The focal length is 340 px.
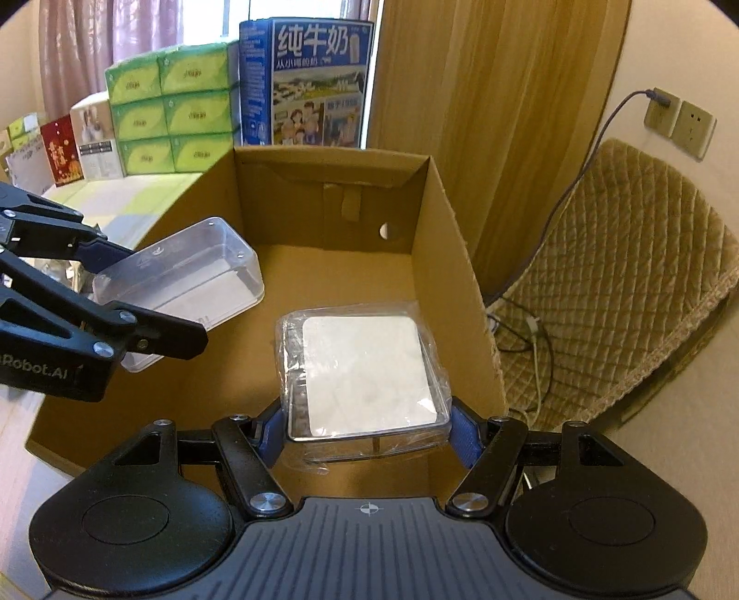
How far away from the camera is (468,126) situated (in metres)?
0.60

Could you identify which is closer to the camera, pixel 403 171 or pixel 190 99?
pixel 403 171

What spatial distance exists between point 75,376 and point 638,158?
0.72 m

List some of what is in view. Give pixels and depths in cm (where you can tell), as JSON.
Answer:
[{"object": "clear box", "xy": [184, 276]}, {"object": "wrapped pack", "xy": [364, 369], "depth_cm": 13.3}]

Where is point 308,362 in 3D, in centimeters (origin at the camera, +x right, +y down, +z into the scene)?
(-2.2, 1.6, 13.2)

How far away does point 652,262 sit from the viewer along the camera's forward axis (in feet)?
1.29

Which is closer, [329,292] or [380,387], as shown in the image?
[380,387]

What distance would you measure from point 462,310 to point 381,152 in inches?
7.98

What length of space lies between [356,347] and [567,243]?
26.08 inches

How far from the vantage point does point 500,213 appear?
0.76 meters

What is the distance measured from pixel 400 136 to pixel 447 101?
0.396 feet

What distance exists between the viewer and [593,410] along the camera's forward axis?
18.73 inches

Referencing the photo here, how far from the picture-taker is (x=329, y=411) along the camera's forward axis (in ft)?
0.41

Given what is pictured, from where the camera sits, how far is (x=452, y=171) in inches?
26.77

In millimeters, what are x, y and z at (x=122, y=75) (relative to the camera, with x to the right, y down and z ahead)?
(-430, -429, 377)

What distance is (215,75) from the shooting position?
408 mm

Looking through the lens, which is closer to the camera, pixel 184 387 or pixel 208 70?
pixel 184 387

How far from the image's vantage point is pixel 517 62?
48.8 centimetres
